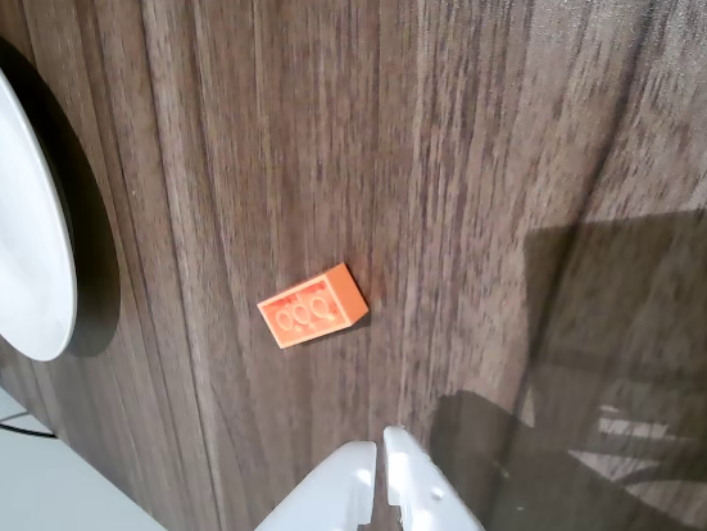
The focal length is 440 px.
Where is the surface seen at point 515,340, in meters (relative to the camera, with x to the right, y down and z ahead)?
(0.041, 0.019, 0.114)

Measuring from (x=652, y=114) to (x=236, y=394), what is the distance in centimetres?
17.1

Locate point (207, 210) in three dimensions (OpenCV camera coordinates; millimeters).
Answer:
(-55, -20, 164)

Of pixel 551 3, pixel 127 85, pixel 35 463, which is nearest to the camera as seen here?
pixel 551 3

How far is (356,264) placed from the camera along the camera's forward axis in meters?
0.134

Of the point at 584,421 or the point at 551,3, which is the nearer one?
the point at 551,3

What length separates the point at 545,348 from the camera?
110mm

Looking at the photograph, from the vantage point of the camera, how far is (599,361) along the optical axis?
0.105 metres

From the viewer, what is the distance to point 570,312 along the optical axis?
105mm

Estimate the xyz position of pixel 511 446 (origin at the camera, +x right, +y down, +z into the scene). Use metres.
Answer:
(0.043, 0.050, 0.124)

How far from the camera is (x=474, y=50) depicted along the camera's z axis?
0.326ft

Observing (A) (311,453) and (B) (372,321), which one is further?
(A) (311,453)

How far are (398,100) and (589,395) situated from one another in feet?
0.277

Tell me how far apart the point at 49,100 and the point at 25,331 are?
0.145 meters

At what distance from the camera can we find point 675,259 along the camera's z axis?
0.091 meters

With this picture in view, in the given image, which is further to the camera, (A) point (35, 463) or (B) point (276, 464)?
(A) point (35, 463)

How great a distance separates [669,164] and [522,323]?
44 mm

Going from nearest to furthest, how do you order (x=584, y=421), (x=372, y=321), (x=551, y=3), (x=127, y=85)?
(x=551, y=3)
(x=584, y=421)
(x=372, y=321)
(x=127, y=85)

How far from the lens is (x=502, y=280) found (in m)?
0.111

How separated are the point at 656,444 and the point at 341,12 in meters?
0.126

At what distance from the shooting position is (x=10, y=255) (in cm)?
26.9

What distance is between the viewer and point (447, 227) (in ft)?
0.377

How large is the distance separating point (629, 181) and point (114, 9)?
17.1 centimetres
